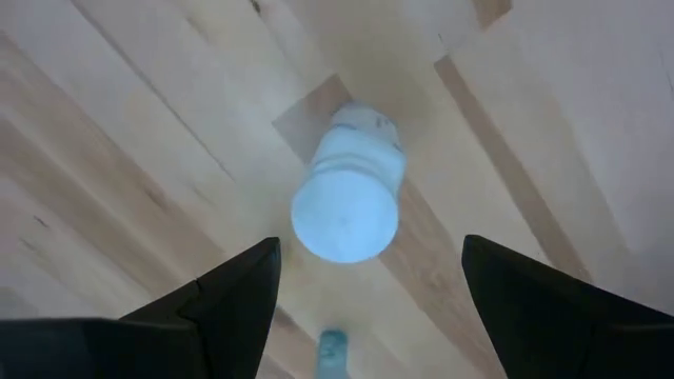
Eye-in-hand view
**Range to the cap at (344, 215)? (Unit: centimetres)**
The depth is 12.2 centimetres.

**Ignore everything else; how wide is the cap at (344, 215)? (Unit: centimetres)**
Just about 3.8 centimetres.

